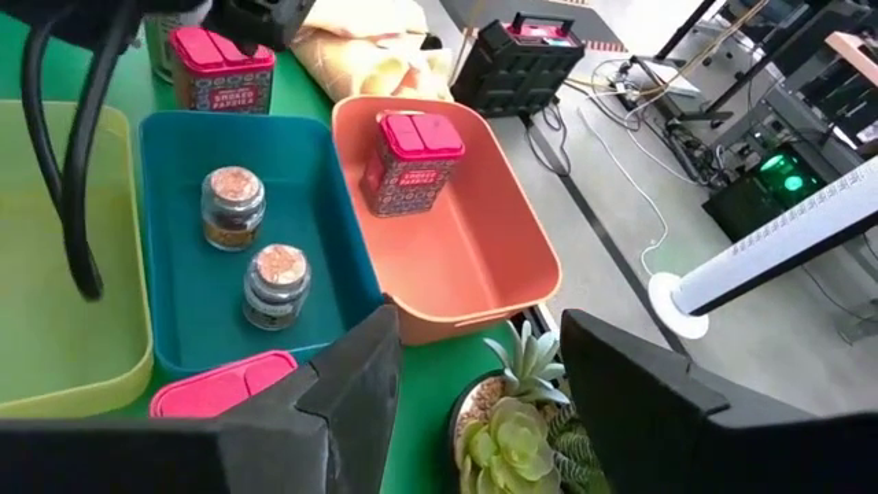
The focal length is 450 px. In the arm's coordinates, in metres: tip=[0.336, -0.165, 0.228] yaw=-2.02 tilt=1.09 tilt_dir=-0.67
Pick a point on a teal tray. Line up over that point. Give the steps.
Teal tray: at (172, 247)
Where the gripper would land: (323, 491)
Offset right in the picture: about -0.133 m
Offset up in the picture: about 0.142 m
Picture right, in the arm's axes = (cos(yaw), sin(yaw)) = (cos(-2.02), sin(-2.02)) = (-0.434, -0.901)
Picture up, in the arm's axes = (-sin(yaw), cos(yaw)) = (0.901, -0.434)
Move = offset right * picture right + offset up * picture up = -0.133 * (-0.434, -0.901) + 0.142 * (0.901, -0.434) = (0.186, 0.058) m
Target = tip + move = (0.336, -0.165) + (0.186, 0.058) = (0.522, -0.107) m
Distance to move = sqrt(0.186^2 + 0.058^2) = 0.195 m
Lined up to begin with (within 0.02 m)? 0.195 >= 0.02, so no
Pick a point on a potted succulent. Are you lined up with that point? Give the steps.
Potted succulent: at (515, 439)
Where the gripper would land: (323, 491)
Offset right in the picture: about 0.088 m
Offset up in the picture: about 0.019 m
Picture right, in the arm's axes = (cos(yaw), sin(yaw)) = (cos(-2.02), sin(-2.02)) = (-0.434, -0.901)
Picture up, in the arm's axes = (-sin(yaw), cos(yaw)) = (0.901, -0.434)
Move = offset right * picture right + offset up * picture up = 0.088 * (-0.434, -0.901) + 0.019 * (0.901, -0.434) = (-0.021, -0.088) m
Target = tip + move = (0.336, -0.165) + (-0.021, -0.088) = (0.315, -0.253) m
Distance to move = sqrt((-0.021)^2 + (-0.088)^2) = 0.090 m
Lined up (within 0.02 m)? 0.090 >= 0.02, so no
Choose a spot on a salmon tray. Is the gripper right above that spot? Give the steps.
Salmon tray: at (515, 261)
Where the gripper would land: (323, 491)
Offset right in the picture: about 0.124 m
Offset up in the picture: about 0.180 m
Picture right, in the arm's axes = (cos(yaw), sin(yaw)) = (cos(-2.02), sin(-2.02)) = (-0.434, -0.901)
Picture up, in the arm's axes = (-sin(yaw), cos(yaw)) = (0.901, -0.434)
Move = offset right * picture right + offset up * picture up = 0.124 * (-0.434, -0.901) + 0.180 * (0.901, -0.434) = (0.108, -0.190) m
Target = tip + move = (0.336, -0.165) + (0.108, -0.190) = (0.444, -0.355) m
Distance to move = sqrt(0.108^2 + (-0.190)^2) = 0.219 m
Lined up (within 0.02 m)? 0.219 >= 0.02, so no
